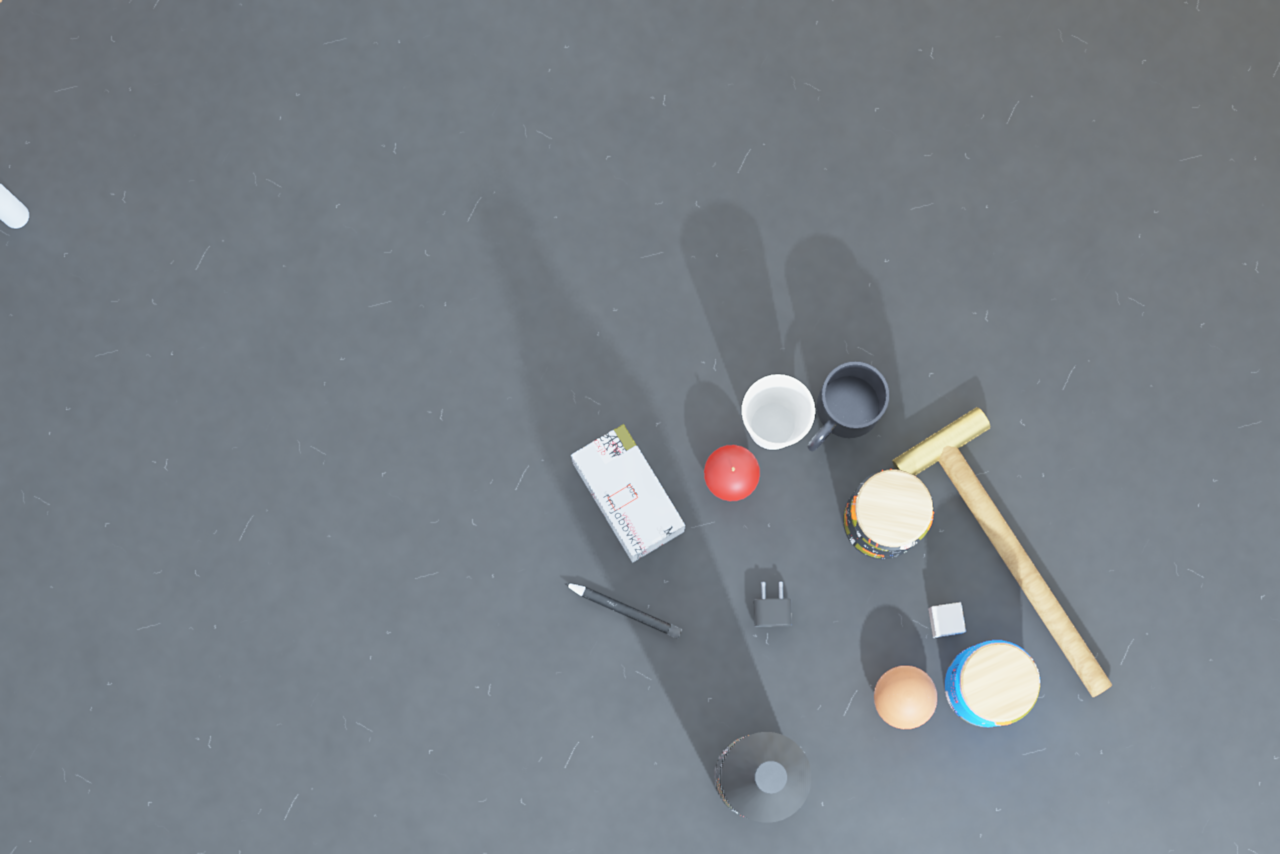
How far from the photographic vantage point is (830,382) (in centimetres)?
261.7

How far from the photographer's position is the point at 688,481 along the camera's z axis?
8.553 feet

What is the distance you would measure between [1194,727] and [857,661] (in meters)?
0.369

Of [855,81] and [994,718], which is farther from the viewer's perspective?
[855,81]

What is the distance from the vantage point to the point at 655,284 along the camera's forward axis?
2.638 metres

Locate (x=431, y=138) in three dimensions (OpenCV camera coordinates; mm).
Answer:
(-233, -322, 2662)

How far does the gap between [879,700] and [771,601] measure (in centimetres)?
15.6

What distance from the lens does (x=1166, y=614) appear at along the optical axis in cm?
258.7

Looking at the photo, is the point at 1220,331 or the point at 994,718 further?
the point at 1220,331

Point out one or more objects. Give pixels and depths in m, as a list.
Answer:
- jar [992,684]: 2.464 m
- box [628,493]: 2.534 m

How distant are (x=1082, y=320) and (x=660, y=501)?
51.7cm

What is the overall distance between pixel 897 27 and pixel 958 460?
1.634 ft

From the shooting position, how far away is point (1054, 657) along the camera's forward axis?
2580 millimetres

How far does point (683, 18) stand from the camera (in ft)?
8.799

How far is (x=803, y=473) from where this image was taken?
8.557 feet

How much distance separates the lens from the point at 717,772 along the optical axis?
2463 millimetres

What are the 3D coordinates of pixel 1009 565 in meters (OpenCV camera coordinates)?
(0.399, 0.150, 2.575)
